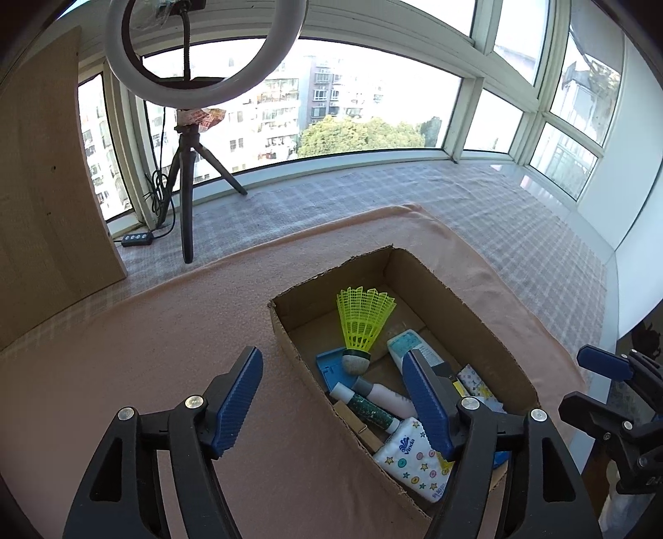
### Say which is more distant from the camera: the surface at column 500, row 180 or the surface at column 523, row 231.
The surface at column 500, row 180 is more distant.

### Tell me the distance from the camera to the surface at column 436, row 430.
Around 6.7 centimetres.

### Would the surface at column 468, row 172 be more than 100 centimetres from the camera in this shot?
no

